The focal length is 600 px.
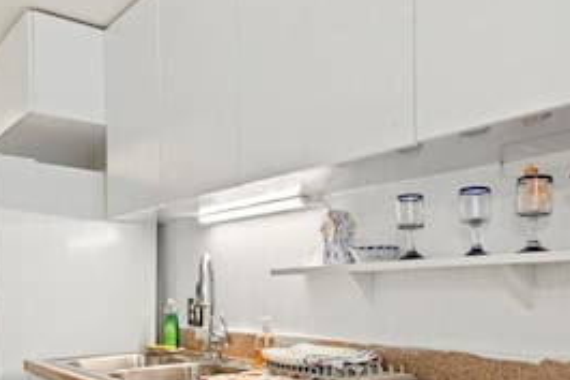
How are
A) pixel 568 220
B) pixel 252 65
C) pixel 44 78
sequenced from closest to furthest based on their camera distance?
pixel 568 220 → pixel 252 65 → pixel 44 78

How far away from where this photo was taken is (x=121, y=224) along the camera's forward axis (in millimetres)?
2512

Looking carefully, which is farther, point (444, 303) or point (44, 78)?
point (44, 78)

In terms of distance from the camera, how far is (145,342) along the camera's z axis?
2.49 metres

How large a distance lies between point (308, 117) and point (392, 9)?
307mm

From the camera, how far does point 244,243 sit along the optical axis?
2.21 meters

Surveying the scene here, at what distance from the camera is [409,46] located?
1.30 meters

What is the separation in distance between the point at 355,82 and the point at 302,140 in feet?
0.67

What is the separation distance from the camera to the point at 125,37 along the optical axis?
2342 millimetres

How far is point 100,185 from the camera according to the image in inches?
97.2

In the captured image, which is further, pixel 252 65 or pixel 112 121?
pixel 112 121

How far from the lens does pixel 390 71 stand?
1338mm

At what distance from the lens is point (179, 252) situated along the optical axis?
256 centimetres

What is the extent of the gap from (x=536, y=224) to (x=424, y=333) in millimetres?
411

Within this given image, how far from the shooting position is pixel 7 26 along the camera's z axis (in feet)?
8.36

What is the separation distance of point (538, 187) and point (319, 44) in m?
0.60

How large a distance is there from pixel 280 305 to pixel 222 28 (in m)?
0.89

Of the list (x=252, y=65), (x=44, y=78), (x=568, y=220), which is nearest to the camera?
(x=568, y=220)

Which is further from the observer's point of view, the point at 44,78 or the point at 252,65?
the point at 44,78

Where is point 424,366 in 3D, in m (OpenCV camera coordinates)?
(0.37, 0.47, 1.54)

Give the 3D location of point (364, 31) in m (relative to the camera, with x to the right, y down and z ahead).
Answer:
(0.17, -0.33, 1.40)

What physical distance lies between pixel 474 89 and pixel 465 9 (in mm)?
151

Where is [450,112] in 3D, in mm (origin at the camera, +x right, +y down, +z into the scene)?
(320, -139, 1225)
